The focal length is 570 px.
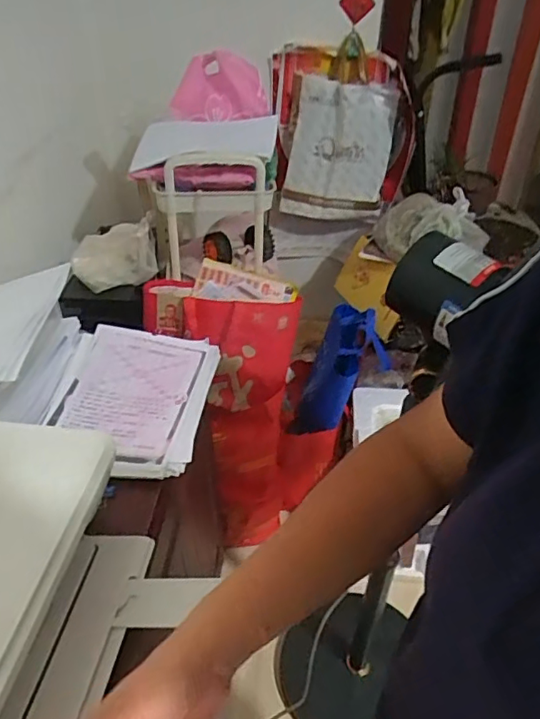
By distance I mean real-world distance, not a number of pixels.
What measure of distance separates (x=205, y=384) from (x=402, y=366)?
1095 millimetres

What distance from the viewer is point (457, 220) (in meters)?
1.45

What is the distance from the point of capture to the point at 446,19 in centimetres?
240.5

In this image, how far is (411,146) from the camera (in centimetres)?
162.6

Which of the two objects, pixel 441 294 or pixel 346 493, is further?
pixel 441 294

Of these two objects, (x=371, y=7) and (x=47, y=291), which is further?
(x=371, y=7)

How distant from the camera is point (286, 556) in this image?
0.39m

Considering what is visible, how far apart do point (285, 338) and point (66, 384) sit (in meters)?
0.50

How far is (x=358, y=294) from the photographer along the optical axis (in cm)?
163.1

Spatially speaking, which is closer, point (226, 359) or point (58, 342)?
point (58, 342)

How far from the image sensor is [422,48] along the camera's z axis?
2.39 m

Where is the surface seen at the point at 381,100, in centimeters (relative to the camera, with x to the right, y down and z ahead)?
(29.8, -69.2, 151.2)

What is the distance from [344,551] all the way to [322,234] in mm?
1512

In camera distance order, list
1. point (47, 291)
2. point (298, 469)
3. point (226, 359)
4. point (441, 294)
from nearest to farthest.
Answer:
1. point (441, 294)
2. point (47, 291)
3. point (226, 359)
4. point (298, 469)

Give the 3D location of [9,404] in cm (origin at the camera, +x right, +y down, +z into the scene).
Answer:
(-40.8, 7.1, 88.8)

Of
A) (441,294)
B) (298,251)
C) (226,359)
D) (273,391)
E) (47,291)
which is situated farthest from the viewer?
(298,251)

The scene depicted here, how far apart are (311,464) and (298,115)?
946 mm

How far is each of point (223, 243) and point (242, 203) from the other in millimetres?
148

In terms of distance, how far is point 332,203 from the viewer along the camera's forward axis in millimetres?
1656

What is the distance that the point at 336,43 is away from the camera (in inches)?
58.11

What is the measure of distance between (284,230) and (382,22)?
0.62 meters

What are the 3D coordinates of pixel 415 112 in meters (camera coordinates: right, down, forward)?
(0.402, -0.684, 1.568)

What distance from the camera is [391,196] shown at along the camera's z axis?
1.66m
